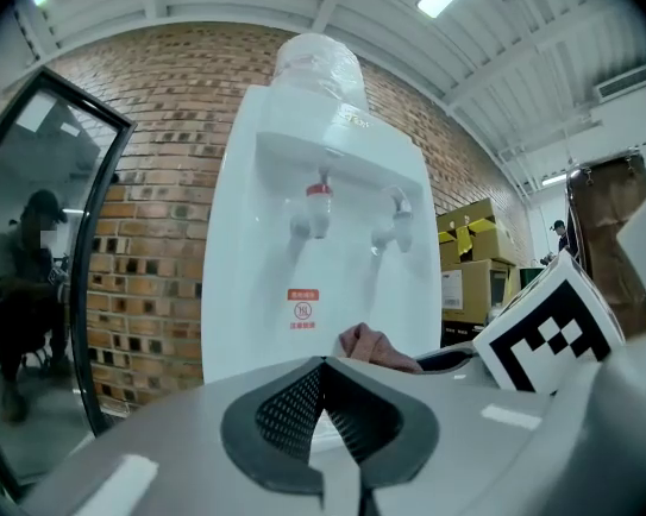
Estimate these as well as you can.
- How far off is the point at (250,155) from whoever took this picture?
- About 6.2 in
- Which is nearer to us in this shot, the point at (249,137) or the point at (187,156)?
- The point at (249,137)
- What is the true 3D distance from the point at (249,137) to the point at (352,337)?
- About 9.3 in
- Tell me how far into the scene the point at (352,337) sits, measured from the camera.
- About 7.1 in
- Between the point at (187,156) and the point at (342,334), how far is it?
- About 28.6 in
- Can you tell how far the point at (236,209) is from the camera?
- About 5.7 in
